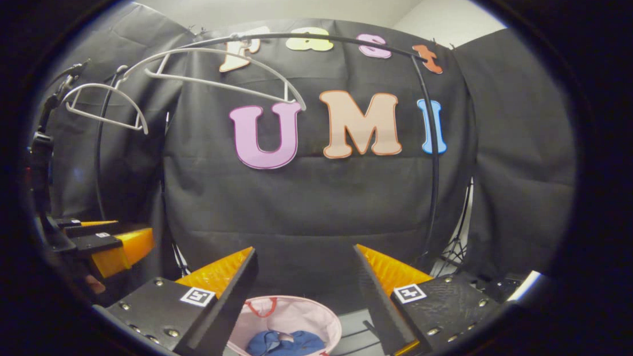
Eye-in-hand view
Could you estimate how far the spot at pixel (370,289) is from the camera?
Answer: Approx. 3.6 in.
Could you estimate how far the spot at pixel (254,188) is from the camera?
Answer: Approx. 26.6 in.
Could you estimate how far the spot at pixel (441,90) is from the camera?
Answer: Approx. 29.4 in.
